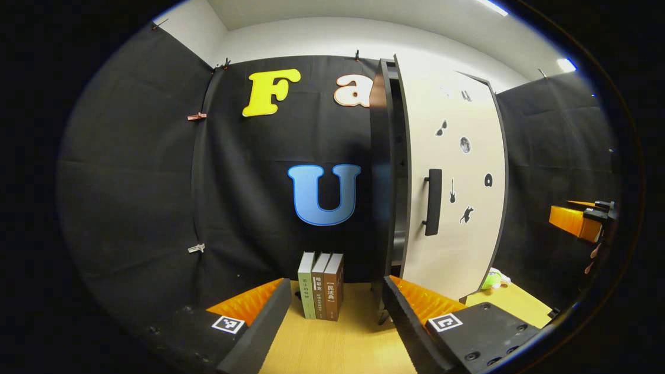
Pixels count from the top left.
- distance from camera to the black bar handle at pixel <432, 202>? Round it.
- 35 cm.
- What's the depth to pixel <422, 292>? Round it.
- 10 cm.
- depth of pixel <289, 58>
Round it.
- 81 cm.
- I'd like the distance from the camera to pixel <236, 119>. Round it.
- 80 cm.
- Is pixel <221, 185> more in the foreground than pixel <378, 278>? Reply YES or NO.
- NO.
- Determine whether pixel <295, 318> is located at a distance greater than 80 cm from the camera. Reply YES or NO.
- NO.
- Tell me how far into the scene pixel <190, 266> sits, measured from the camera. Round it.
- 63 cm.
